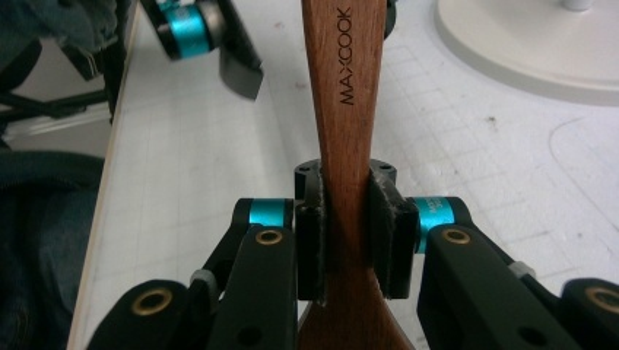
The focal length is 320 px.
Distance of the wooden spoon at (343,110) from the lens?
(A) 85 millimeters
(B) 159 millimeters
A
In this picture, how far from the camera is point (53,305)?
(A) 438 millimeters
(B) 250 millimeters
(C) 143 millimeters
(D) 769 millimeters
B
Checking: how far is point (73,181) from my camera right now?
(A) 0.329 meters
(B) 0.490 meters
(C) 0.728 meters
A
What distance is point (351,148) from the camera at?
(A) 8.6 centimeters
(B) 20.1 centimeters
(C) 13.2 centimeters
A
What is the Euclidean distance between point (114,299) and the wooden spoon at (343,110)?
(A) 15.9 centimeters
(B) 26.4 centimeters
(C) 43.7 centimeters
A
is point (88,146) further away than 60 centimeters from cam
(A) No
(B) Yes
B
